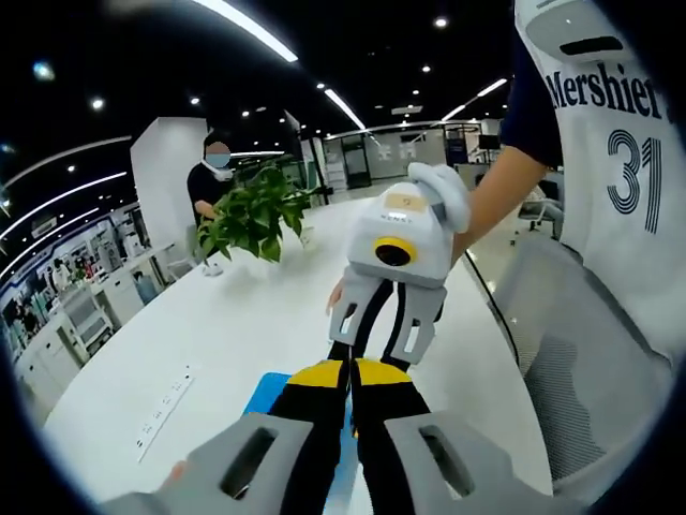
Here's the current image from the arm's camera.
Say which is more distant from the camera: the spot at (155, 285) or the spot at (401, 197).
The spot at (155, 285).

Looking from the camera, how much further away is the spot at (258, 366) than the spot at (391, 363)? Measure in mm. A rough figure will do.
211mm.

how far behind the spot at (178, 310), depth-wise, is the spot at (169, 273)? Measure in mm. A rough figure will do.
1305mm.

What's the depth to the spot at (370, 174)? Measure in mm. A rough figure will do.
5723mm.

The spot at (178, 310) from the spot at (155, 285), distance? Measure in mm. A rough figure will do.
2734mm.

